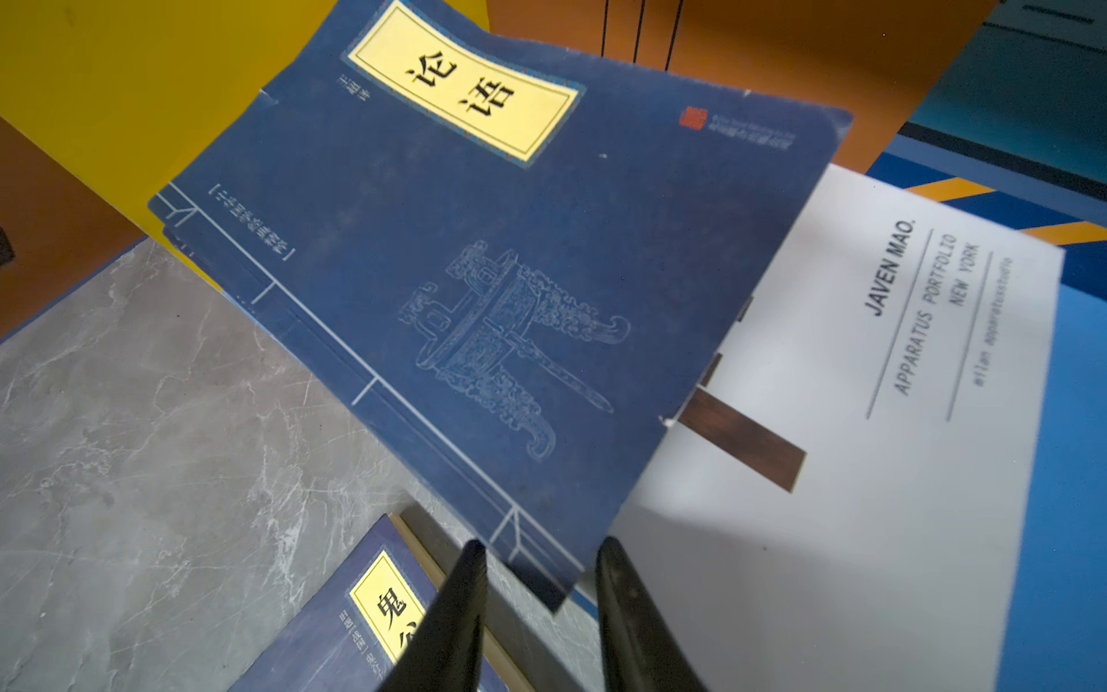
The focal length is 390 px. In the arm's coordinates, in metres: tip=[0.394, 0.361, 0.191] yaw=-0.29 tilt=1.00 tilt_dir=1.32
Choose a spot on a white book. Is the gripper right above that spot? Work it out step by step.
White book: at (843, 582)
Going straight down, the gripper lands at: (536, 557)
Error right in the image: about 0.075 m
Error up in the image: about -0.005 m
Image right, in the arm's axes = (cos(yaw), sin(yaw)) = (cos(-0.29), sin(-0.29)) = (0.958, -0.286)
Image up, in the arm's axes = (-sin(yaw), cos(yaw)) = (0.286, 0.958)
Move = error right * image right + error up * image up = 0.075 * (0.958, -0.286) + (-0.005) * (0.286, 0.958) = (0.070, -0.026) m
Goal = tip + move = (0.394, 0.361) + (0.070, -0.026) = (0.464, 0.335) m
Distance to move = sqrt(0.070^2 + (-0.026)^2) = 0.075 m
Lined up (within 0.02 m)? 0.075 >= 0.02, so no
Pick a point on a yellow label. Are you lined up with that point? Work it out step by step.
Yellow label: at (501, 104)
Going straight down, the gripper lands at: (536, 557)
Error right in the image: about -0.010 m
Error up in the image: about 0.129 m
Image right, in the arm's axes = (cos(yaw), sin(yaw)) = (cos(-0.29), sin(-0.29)) = (0.958, -0.286)
Image up, in the arm's axes = (-sin(yaw), cos(yaw)) = (0.286, 0.958)
Move = error right * image right + error up * image up = -0.010 * (0.958, -0.286) + 0.129 * (0.286, 0.958) = (0.027, 0.126) m
Goal = tip + move = (0.394, 0.361) + (0.027, 0.126) = (0.421, 0.487) m
Distance to move = sqrt(0.027^2 + 0.126^2) = 0.129 m
Lined up (within 0.02 m)? 0.129 >= 0.02, so no
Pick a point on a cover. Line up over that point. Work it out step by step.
Cover: at (497, 222)
Going straight down, the gripper lands at: (536, 557)
Error right in the image: about -0.011 m
Error up in the image: about 0.084 m
Image right, in the arm's axes = (cos(yaw), sin(yaw)) = (cos(-0.29), sin(-0.29)) = (0.958, -0.286)
Image up, in the arm's axes = (-sin(yaw), cos(yaw)) = (0.286, 0.958)
Move = error right * image right + error up * image up = -0.011 * (0.958, -0.286) + 0.084 * (0.286, 0.958) = (0.013, 0.084) m
Goal = tip + move = (0.394, 0.361) + (0.013, 0.084) = (0.407, 0.445) m
Distance to move = sqrt(0.013^2 + 0.084^2) = 0.085 m
Lined up to begin with (within 0.02 m)? 0.085 >= 0.02, so no
